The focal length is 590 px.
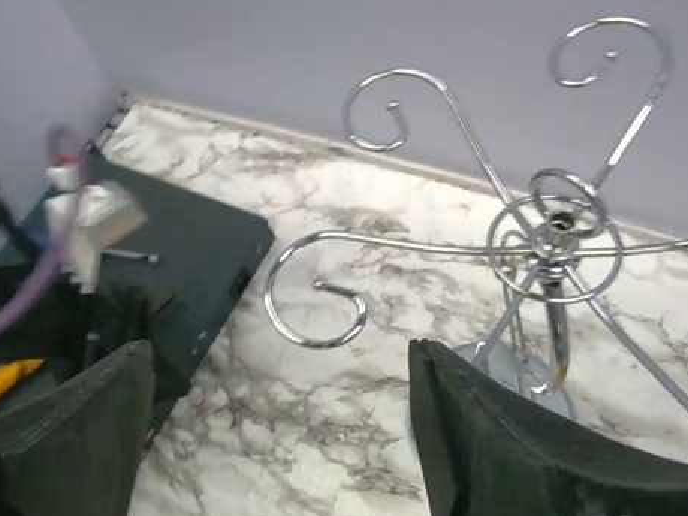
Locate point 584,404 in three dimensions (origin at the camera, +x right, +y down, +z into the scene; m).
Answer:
(0.217, 0.133, 0.539)

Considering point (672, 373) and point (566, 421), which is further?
point (672, 373)

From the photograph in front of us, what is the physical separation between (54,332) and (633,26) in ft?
1.558

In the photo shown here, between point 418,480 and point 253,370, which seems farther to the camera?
point 253,370

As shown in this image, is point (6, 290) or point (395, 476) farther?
point (395, 476)

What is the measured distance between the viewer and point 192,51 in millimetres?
703

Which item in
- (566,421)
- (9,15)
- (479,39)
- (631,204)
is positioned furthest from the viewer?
(9,15)

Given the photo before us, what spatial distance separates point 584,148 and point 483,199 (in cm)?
11.9

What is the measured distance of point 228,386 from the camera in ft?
1.947

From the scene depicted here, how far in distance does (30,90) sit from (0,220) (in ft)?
1.470

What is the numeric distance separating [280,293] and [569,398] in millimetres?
304

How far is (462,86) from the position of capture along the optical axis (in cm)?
57.4

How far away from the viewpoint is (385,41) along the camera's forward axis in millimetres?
566

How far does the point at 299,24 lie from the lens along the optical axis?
595mm

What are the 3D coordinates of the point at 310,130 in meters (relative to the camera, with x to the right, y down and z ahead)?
(-0.043, -0.159, 0.740)

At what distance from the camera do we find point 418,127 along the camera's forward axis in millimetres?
655

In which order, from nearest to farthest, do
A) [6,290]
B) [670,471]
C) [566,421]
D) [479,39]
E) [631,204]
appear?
[670,471]
[566,421]
[6,290]
[479,39]
[631,204]

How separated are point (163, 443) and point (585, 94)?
51.2cm

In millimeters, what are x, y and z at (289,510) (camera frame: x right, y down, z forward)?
(-50, 232, 527)

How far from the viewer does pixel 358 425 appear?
557 mm

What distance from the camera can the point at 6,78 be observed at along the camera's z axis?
68.5cm

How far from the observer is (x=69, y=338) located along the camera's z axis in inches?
15.73

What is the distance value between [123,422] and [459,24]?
18.96 inches
